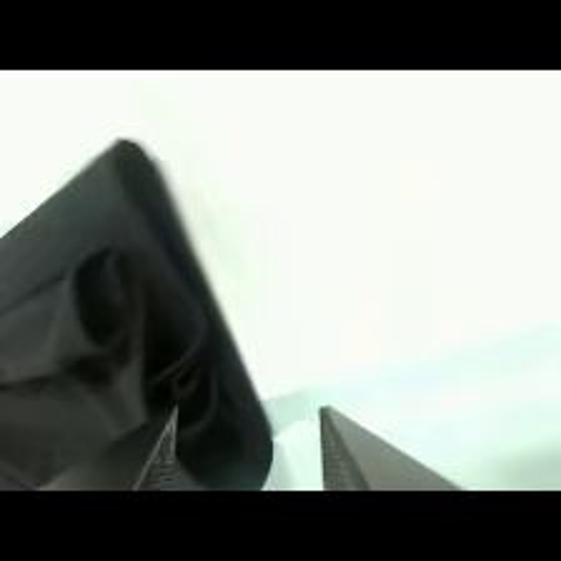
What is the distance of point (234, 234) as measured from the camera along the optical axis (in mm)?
245

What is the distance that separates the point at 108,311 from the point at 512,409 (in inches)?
7.12

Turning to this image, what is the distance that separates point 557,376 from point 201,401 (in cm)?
15.1

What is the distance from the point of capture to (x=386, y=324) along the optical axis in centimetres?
21.5

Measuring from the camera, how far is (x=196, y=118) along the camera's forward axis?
0.23 meters

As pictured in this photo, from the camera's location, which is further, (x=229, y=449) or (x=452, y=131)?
(x=229, y=449)

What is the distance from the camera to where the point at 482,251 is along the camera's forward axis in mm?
185

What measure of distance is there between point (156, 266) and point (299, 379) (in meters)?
0.08

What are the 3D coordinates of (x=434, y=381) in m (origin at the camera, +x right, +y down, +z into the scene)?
(0.071, 0.026, 0.212)

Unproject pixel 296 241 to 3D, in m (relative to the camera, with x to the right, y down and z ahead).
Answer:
(0.021, -0.028, 0.227)

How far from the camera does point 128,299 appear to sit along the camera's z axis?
0.893 ft

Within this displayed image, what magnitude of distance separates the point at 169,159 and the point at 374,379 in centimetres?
12.9

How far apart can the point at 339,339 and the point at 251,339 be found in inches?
1.79

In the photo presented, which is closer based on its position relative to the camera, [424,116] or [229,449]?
[424,116]

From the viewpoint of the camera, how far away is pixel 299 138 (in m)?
0.21

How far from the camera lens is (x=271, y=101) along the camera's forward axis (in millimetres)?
211

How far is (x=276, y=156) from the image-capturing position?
0.22 m

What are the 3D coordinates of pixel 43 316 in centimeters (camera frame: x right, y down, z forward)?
(-10.4, 0.3, 29.9)

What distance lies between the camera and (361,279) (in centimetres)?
21.5

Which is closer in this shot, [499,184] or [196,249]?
[499,184]

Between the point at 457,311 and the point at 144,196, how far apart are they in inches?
5.58
